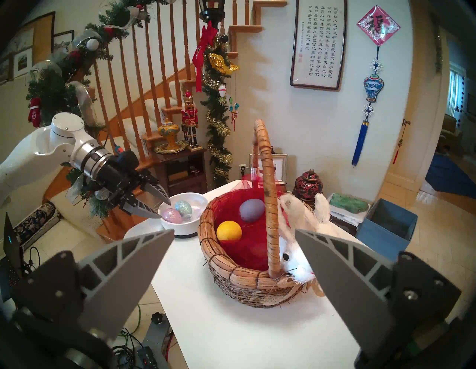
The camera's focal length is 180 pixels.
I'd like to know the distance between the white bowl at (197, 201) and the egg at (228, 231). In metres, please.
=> My estimate is 0.270 m.
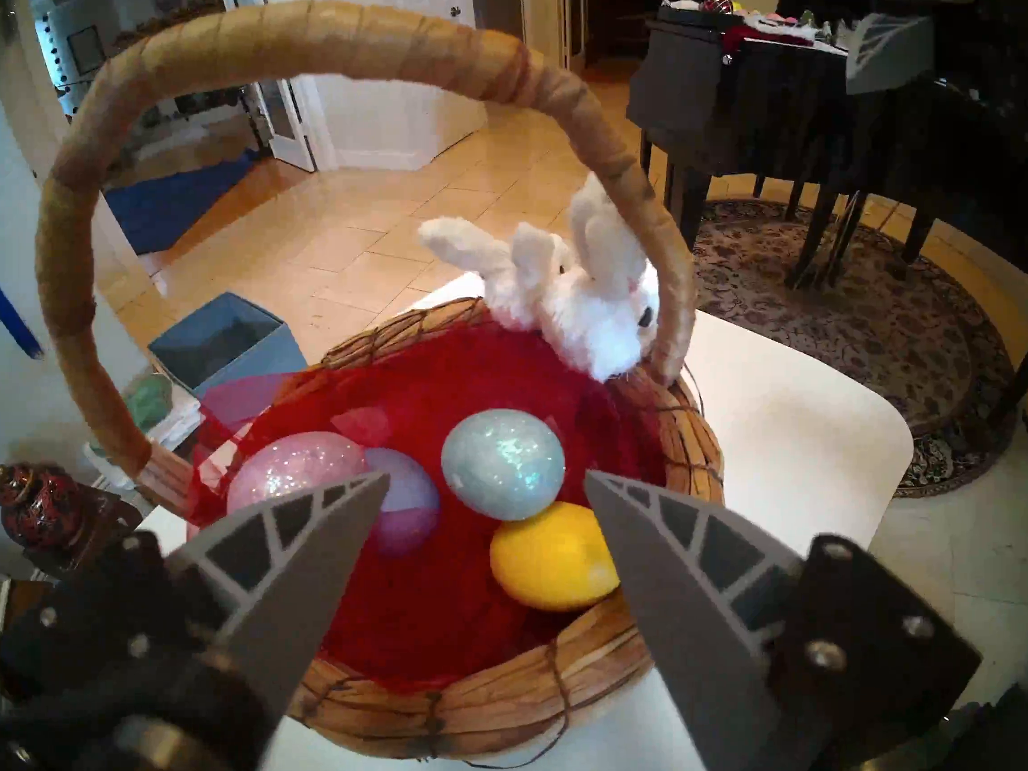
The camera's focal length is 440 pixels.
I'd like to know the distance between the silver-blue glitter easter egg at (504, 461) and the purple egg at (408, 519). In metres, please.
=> My estimate is 0.048 m.
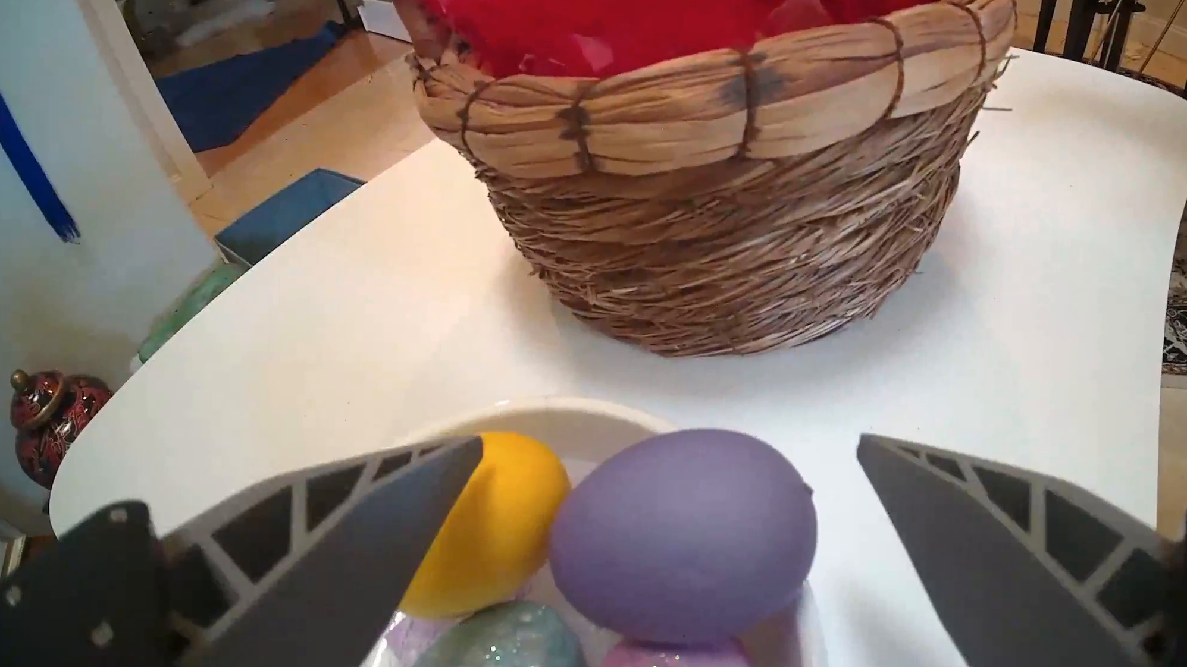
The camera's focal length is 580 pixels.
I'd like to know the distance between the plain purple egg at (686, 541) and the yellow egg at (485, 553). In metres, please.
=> My estimate is 0.051 m.
